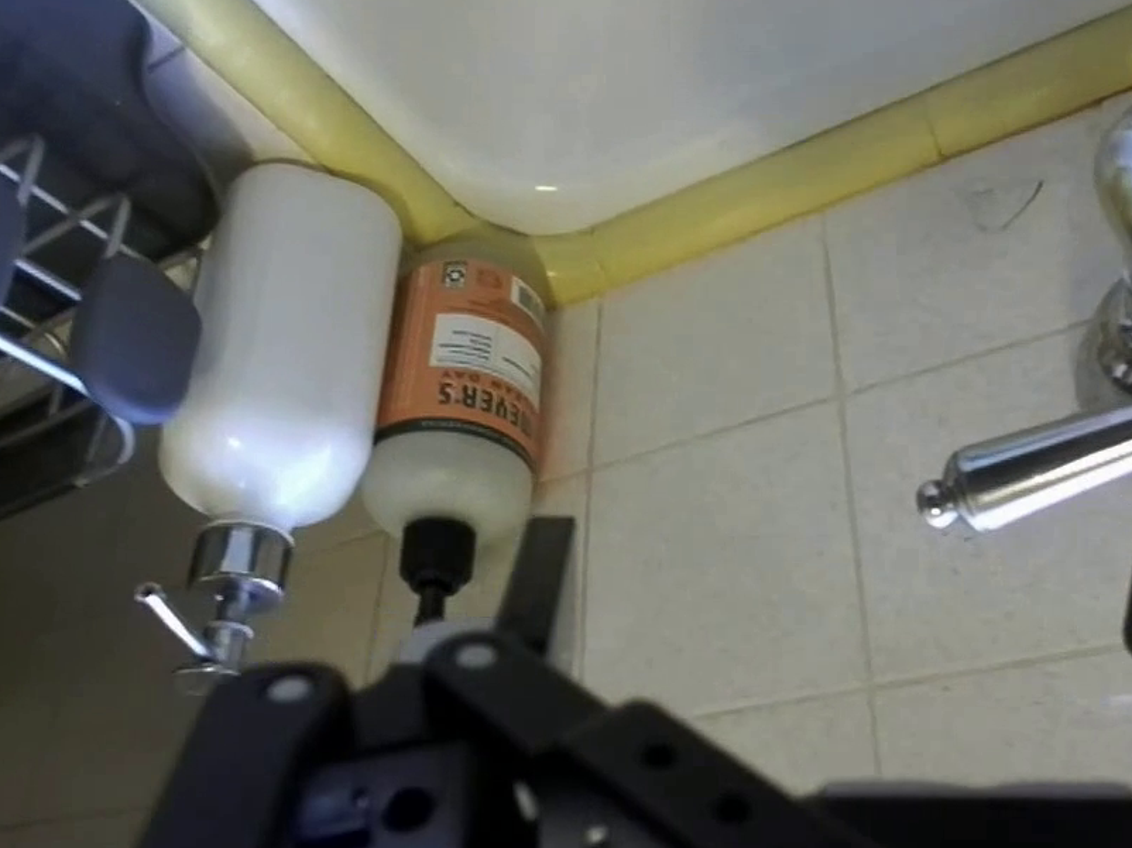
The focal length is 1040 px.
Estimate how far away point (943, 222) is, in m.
0.393
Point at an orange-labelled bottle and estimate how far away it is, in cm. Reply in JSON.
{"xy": [473, 363], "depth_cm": 40.6}
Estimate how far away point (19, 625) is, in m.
0.592
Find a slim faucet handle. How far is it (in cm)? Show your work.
Position in the image: (1073, 459)
Opposite edges: (1052, 422), (1075, 495)
Size in pixels = sqrt((1075 - 1052)**2 + (495 - 422)**2) = 77 px
Physical size ~ 1.7 cm
Distance = focal length * physical size / size in pixels = 1040 * 1.7 / 77 = 23.0 cm
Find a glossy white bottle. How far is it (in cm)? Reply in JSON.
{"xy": [301, 336], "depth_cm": 36.6}
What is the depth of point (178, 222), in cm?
38.9
